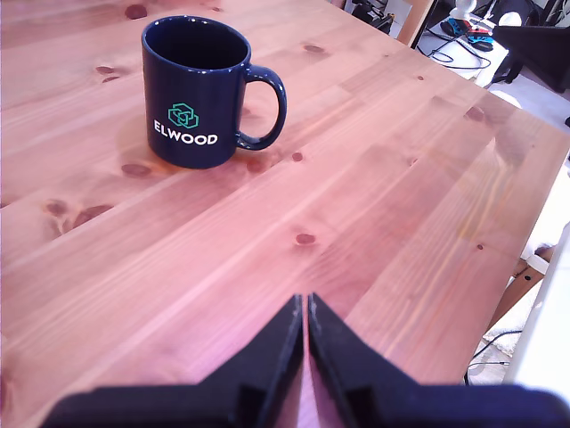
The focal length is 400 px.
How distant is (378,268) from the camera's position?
33.1cm

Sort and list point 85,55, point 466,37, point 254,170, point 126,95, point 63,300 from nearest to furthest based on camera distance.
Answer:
1. point 63,300
2. point 254,170
3. point 126,95
4. point 85,55
5. point 466,37

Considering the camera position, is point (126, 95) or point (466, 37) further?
point (466, 37)

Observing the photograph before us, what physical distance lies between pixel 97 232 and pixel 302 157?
0.654 feet

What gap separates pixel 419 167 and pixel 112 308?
1.072 feet

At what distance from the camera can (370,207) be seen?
376 millimetres

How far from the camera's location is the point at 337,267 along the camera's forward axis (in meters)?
0.324

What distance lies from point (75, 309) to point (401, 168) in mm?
325

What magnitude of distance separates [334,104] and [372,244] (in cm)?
20.4

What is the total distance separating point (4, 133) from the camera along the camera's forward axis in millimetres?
334

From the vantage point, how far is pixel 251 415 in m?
0.058

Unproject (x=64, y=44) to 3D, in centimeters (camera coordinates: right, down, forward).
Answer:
(-23.9, -18.5, 43.2)

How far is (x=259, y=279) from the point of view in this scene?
0.300 meters

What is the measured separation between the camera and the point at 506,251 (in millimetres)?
379

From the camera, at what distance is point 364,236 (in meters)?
0.350

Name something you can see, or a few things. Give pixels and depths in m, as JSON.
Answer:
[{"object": "coffee cup", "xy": [198, 94], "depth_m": 0.301}]

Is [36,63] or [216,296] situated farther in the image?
[36,63]

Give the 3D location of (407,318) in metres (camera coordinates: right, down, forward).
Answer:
(0.091, 0.077, 0.306)
